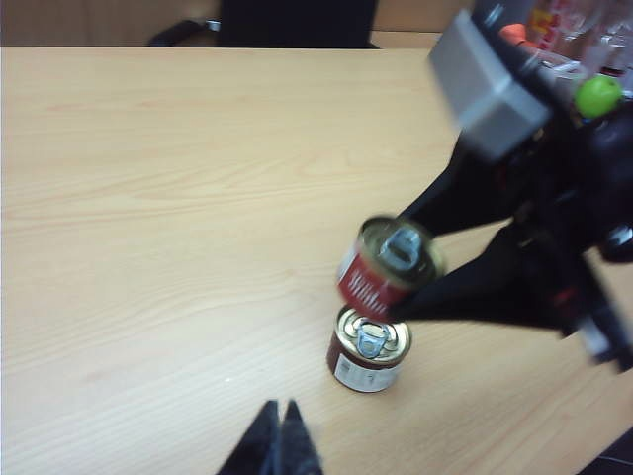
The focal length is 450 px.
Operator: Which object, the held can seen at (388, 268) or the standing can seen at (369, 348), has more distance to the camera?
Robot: The standing can
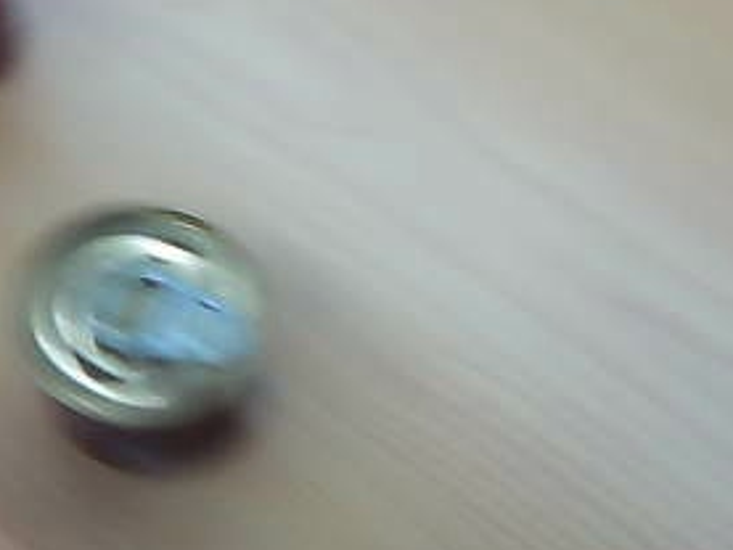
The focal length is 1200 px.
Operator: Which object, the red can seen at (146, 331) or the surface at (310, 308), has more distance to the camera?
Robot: The surface at (310, 308)
